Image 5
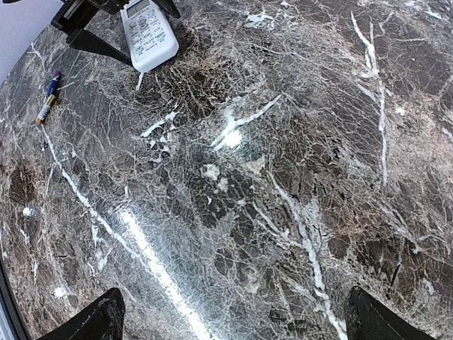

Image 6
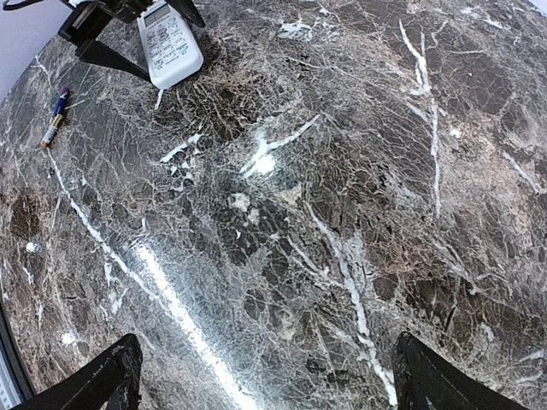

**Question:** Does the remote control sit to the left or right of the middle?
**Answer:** left

